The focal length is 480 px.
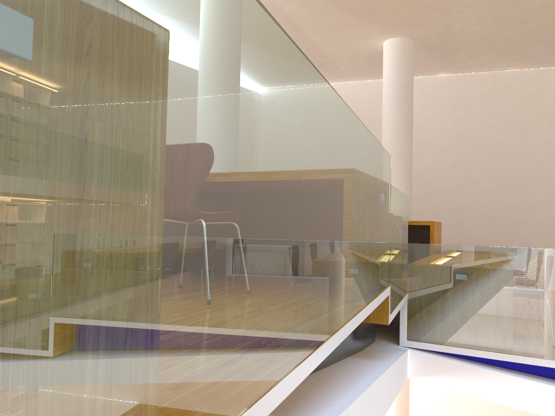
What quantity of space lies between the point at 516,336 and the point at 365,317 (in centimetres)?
200

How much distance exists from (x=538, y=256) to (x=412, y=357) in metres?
1.19

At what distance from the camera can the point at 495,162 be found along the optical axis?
7694 millimetres

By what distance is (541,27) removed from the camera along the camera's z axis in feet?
20.3

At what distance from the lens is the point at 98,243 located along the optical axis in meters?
0.51

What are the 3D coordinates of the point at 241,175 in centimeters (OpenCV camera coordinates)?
(-6, -6, 85)

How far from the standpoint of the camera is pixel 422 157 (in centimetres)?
816

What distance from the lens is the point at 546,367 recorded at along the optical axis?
3.45m

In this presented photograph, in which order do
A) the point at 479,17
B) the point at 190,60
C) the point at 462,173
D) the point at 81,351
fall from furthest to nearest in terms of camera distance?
the point at 462,173 > the point at 479,17 > the point at 190,60 > the point at 81,351

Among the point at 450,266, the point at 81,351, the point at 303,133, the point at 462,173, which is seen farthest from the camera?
the point at 462,173

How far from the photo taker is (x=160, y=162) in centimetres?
61

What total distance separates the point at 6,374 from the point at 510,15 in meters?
6.80

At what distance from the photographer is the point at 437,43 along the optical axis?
6.82m

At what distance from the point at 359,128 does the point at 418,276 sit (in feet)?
7.33

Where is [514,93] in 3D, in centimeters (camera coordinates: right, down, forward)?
(376, -182, 762)

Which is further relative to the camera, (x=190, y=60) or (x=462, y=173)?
(x=462, y=173)

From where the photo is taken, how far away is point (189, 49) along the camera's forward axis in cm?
68

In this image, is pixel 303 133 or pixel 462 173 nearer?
pixel 303 133

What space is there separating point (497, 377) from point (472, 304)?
1.73 ft

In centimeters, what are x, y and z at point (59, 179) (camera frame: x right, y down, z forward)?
(-21, -3, 45)

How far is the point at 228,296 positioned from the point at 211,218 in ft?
0.48

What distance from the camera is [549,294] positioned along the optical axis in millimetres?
3350

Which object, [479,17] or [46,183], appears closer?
[46,183]
